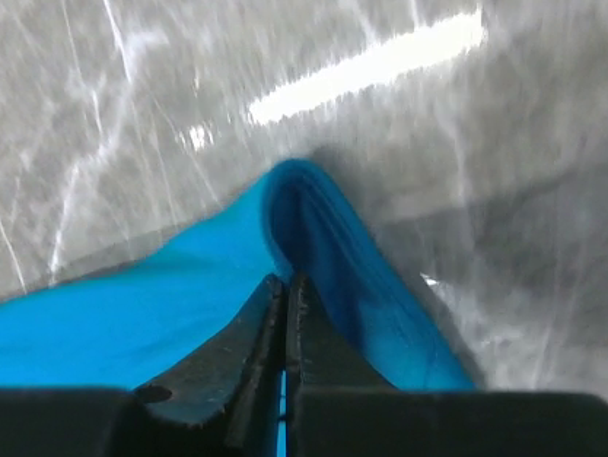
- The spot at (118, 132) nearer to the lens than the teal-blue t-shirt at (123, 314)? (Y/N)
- Y.
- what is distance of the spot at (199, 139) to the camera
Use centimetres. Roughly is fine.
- 17 cm.
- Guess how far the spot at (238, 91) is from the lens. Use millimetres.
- About 158 mm.
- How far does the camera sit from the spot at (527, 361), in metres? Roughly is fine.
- About 0.14 m.
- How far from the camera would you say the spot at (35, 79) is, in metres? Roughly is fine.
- Close to 0.21 m.
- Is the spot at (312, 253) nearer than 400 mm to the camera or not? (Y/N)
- Y.
